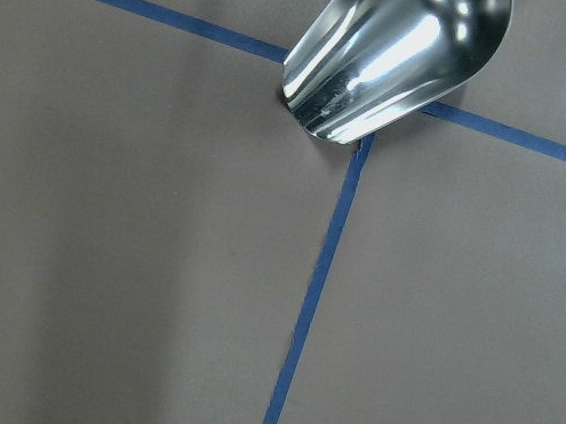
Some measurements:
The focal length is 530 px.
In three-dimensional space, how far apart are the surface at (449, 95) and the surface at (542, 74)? Around 7 cm, point to point.
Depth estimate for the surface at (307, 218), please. Around 37 cm.
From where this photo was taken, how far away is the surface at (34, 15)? Looks like 35 cm.
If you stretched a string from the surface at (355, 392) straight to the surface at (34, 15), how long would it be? Looks like 34 cm.
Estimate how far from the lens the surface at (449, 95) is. Roughly 37 cm.
